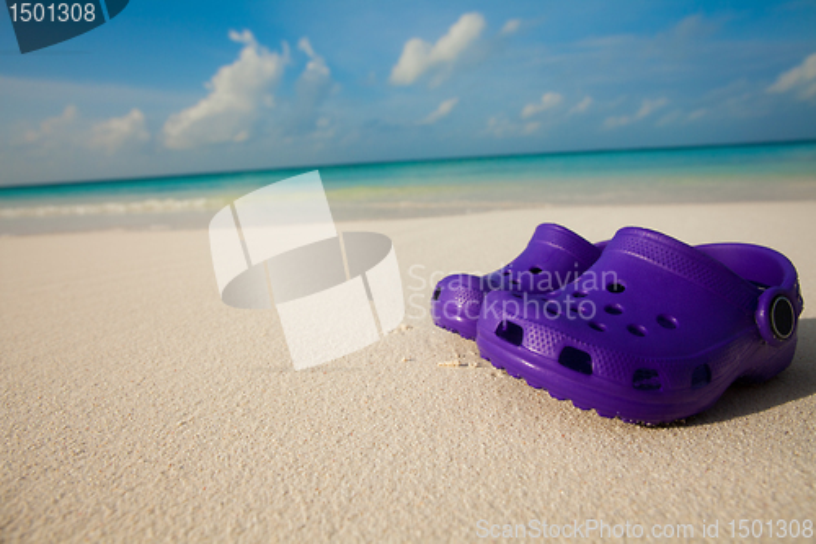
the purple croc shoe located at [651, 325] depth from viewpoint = 26 cm.
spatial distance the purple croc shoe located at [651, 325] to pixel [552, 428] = 7 cm.
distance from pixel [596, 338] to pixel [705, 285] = 7 cm.
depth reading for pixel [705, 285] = 27 cm.
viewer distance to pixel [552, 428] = 27 cm.
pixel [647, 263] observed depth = 29 cm.
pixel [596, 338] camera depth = 25 cm.
